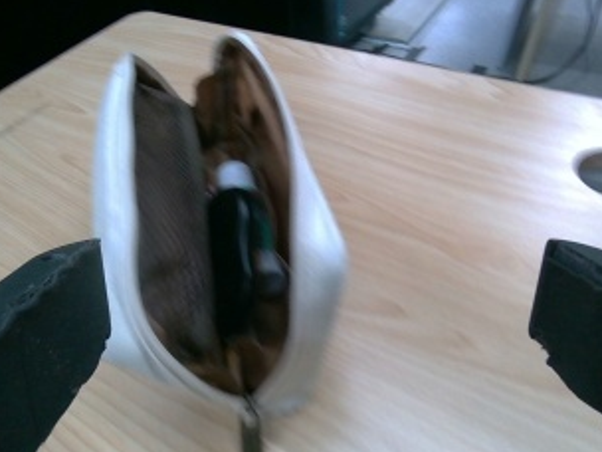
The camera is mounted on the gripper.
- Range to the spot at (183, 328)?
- about 160 mm
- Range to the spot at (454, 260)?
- about 258 mm
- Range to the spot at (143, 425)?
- about 210 mm
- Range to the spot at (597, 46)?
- about 1536 mm
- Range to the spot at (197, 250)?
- about 196 mm
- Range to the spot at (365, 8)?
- about 1636 mm
